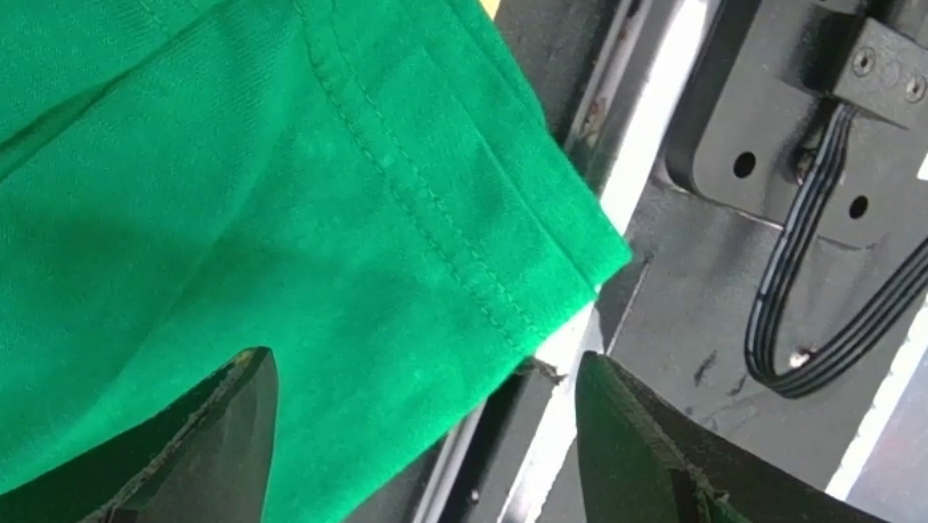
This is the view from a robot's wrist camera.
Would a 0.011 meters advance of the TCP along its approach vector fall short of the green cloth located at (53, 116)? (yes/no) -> yes
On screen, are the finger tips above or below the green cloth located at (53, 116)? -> below
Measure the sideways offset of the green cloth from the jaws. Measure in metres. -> left: 0.057
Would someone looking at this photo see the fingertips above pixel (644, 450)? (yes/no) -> yes
